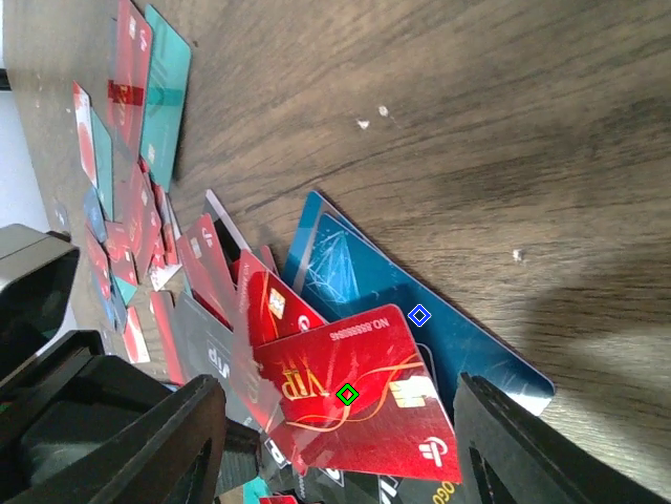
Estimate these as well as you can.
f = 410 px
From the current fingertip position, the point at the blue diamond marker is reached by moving 2.3 cm right, 0.5 cm up and 2.8 cm forward.
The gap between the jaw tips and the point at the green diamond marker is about 4.7 cm.
